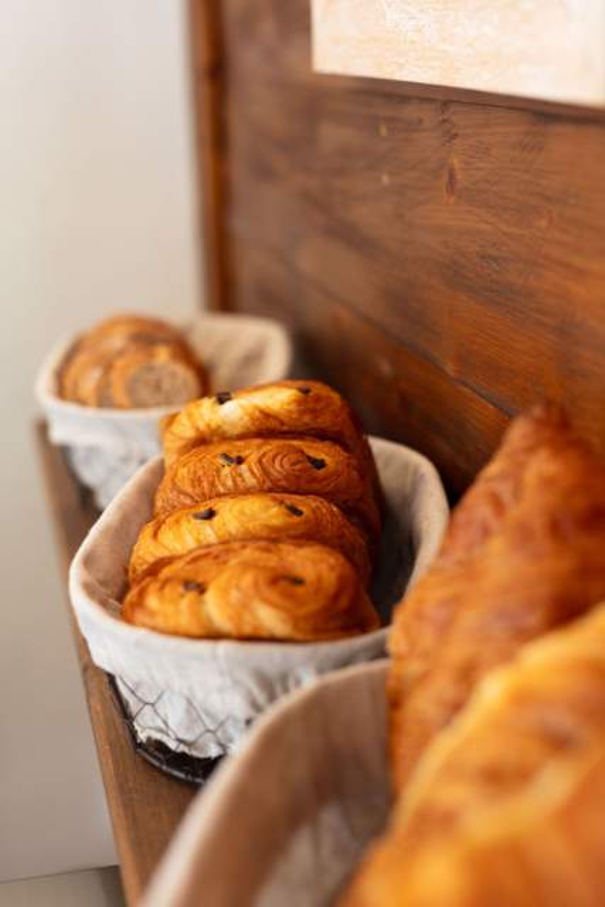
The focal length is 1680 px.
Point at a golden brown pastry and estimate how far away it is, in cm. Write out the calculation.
Position in the image: (255, 593)
Opposite edges: (128, 595), (366, 595)
Size in the image = 366 - 128 = 238 px
Actual size ~ 11.5 cm
Depth = focal length * actual size / size in the image = 1680 * 11.5 / 238 = 81.2 cm
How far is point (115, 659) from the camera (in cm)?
82.6
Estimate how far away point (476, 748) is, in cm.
63.8
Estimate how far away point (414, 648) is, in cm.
74.0
